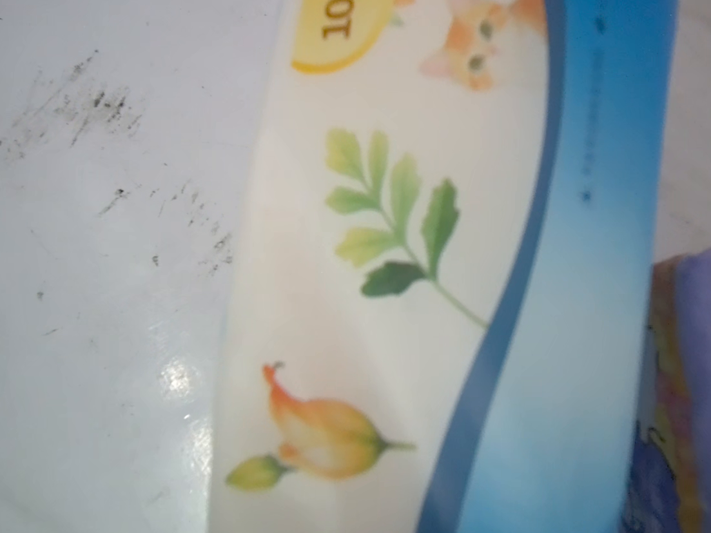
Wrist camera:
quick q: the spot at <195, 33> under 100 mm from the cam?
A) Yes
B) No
B)
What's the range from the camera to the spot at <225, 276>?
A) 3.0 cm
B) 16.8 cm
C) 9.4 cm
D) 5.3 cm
B)
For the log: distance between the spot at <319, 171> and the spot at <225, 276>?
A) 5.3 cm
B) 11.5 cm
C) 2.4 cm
B)
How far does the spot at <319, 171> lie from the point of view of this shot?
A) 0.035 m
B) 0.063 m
B)
